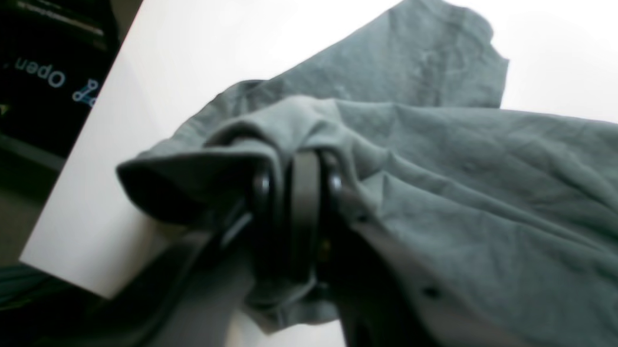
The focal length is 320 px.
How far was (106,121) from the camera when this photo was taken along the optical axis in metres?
0.274

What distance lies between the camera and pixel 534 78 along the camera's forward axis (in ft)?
0.945

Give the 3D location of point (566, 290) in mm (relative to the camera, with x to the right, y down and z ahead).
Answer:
(178, 81, 227)

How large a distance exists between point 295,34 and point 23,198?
1.189 meters

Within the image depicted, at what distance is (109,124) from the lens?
0.273m

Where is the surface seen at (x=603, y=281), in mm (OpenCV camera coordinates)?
(202, 75, 227)

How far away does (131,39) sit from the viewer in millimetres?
291

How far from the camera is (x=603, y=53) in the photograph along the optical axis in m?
0.293

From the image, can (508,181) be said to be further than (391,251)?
Yes

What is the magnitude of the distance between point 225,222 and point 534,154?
24.6cm

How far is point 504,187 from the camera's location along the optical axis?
0.792ft

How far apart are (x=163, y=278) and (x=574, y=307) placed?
0.906ft

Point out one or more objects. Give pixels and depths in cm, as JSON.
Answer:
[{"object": "short sleeve", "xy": [435, 50], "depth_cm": 28.7}]

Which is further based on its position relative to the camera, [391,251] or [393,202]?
[393,202]

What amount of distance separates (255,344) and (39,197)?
1.140 m

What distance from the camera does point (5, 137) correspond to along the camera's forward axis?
0.694 m

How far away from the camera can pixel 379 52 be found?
270 mm
